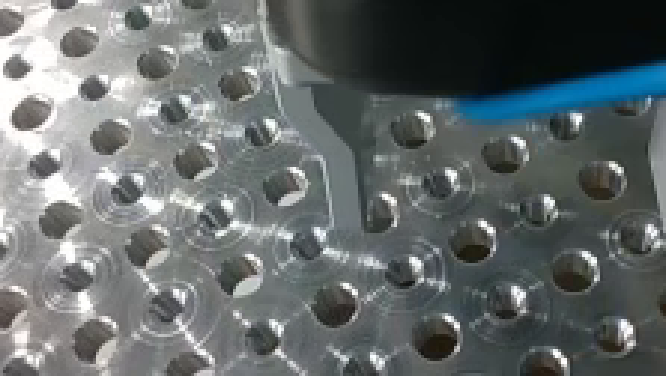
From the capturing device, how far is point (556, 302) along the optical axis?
0.162m

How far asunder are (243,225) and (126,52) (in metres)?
0.054

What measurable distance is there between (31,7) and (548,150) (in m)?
0.126

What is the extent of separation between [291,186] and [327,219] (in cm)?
1.5

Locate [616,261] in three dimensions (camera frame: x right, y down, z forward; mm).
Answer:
(52, 14, 164)

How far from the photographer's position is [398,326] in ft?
0.547

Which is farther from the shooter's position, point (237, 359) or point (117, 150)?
point (117, 150)

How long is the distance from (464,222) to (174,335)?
58 millimetres

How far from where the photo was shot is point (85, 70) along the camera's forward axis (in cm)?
21.0

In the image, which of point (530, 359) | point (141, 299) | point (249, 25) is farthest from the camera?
point (249, 25)

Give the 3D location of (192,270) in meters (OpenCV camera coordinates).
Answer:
(-0.027, 0.016, 0.181)

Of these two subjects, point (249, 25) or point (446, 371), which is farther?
point (249, 25)

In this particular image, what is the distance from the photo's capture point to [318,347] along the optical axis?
0.168m

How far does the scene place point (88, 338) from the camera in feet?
0.586

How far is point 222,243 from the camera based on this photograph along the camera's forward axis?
7.19 inches

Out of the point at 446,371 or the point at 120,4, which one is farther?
the point at 120,4

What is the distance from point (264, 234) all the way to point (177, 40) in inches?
2.16

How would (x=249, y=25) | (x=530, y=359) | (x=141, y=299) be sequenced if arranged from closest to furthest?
1. (x=530, y=359)
2. (x=141, y=299)
3. (x=249, y=25)

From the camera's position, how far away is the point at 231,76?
0.666ft

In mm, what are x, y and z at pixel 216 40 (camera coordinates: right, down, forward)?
(-26, -33, 208)

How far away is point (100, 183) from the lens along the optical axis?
0.195m

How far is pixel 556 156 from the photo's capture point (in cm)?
17.6

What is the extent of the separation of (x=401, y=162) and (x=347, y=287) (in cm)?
2.8
